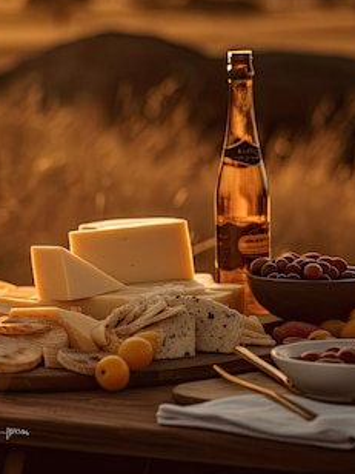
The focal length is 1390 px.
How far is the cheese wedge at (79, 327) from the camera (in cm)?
260.0
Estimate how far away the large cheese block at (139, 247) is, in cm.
309.0
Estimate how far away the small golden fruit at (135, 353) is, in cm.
244.7
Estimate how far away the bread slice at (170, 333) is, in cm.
256.2
